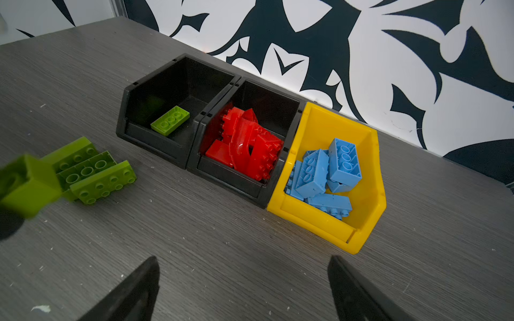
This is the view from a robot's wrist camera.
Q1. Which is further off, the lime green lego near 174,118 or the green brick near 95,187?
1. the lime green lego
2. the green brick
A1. 1.

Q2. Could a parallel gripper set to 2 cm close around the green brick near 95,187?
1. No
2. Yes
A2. 1.

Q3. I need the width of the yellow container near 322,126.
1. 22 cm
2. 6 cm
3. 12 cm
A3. 3.

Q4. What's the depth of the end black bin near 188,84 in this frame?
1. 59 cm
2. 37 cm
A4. 2.

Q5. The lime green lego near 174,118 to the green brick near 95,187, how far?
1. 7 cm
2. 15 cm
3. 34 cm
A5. 2.

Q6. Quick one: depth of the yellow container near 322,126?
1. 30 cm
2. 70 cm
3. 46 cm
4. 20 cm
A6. 1.

